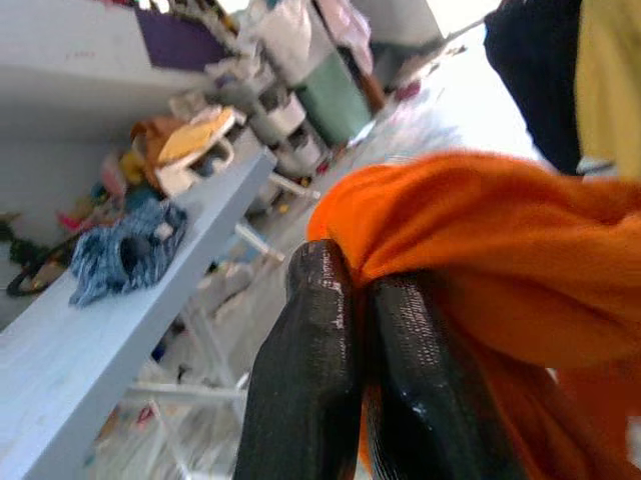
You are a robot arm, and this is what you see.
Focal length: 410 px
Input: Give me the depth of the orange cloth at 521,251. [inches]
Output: 3.0 inches
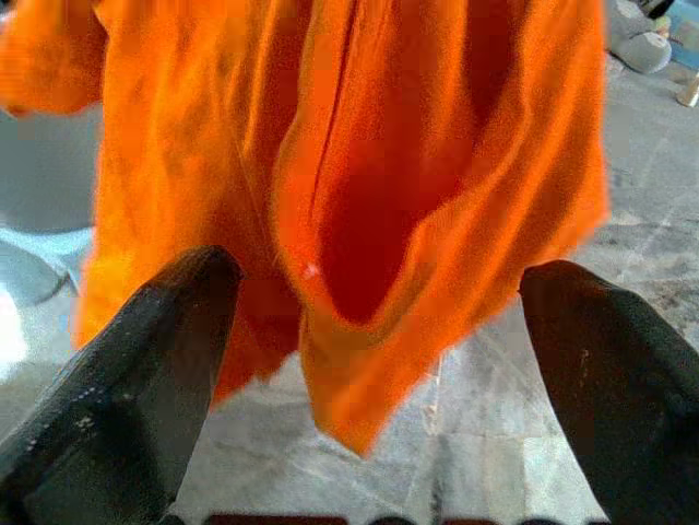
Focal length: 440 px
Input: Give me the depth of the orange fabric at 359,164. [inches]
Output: 3.5 inches
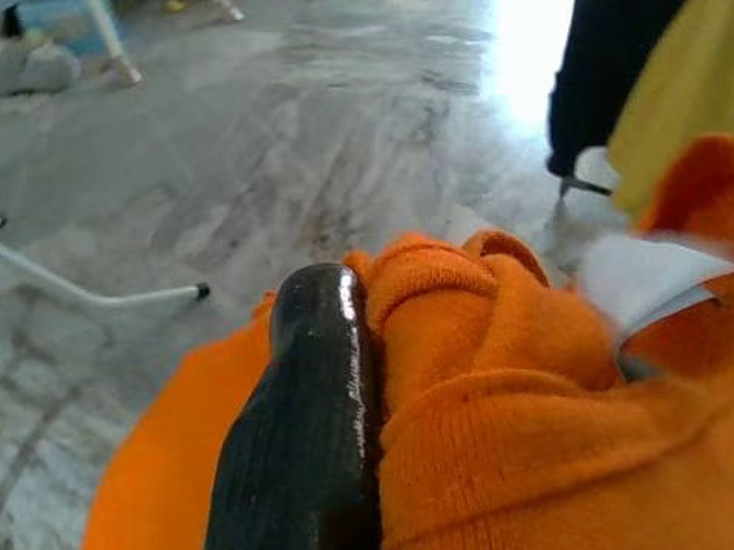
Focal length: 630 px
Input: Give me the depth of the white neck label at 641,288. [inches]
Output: 3.9 inches
